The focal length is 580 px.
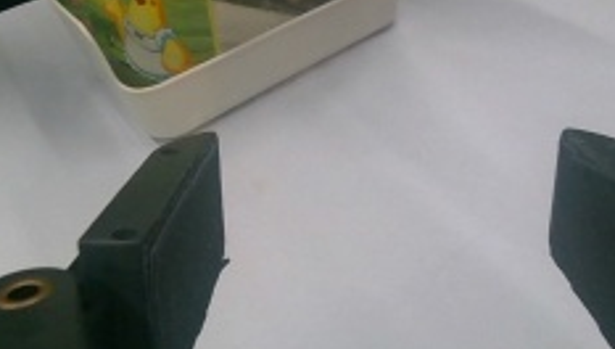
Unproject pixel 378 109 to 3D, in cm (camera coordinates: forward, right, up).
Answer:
(37.6, 4.8, 4.3)

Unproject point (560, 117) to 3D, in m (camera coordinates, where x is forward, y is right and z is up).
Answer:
(0.347, 0.158, 0.035)

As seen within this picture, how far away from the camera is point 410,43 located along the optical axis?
42.1 centimetres

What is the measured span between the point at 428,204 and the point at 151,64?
193mm

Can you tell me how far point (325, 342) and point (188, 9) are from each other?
19.8 cm

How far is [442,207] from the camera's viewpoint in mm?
315

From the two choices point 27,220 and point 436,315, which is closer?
point 436,315

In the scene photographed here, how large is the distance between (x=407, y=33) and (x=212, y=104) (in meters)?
0.162

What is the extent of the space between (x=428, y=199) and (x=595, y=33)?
20.1 cm

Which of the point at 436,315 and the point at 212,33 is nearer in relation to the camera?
the point at 436,315

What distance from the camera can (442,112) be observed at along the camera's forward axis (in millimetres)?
366

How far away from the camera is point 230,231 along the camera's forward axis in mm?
326

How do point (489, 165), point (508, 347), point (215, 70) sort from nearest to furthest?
point (508, 347) < point (489, 165) < point (215, 70)

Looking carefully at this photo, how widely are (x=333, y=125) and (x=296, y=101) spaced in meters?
0.037

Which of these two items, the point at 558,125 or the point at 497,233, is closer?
the point at 497,233

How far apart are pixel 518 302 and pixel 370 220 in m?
0.087

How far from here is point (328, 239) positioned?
31.2 centimetres

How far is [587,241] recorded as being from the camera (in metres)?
0.086

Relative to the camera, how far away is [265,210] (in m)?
0.332

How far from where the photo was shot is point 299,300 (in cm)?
29.0

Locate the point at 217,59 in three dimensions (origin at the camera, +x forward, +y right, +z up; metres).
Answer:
(0.353, -0.055, 0.071)

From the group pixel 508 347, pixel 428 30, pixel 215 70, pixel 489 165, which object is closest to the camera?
pixel 508 347

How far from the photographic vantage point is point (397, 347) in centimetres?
26.5
